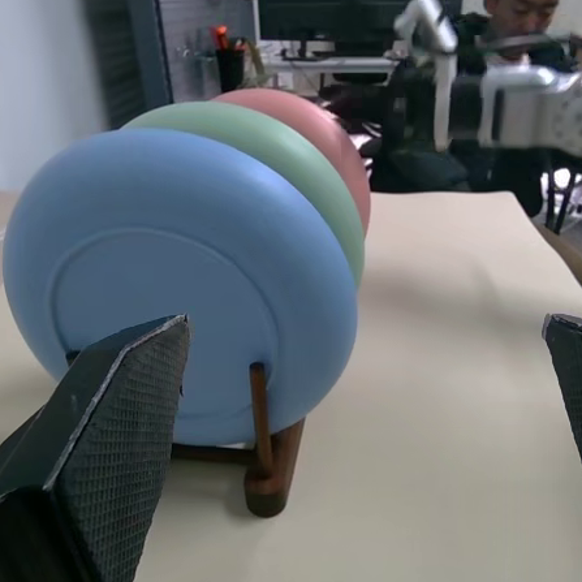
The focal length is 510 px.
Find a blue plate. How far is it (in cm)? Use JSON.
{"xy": [142, 225], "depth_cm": 22.4}
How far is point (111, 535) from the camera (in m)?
0.065
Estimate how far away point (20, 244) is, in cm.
24.3
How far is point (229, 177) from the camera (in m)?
0.218
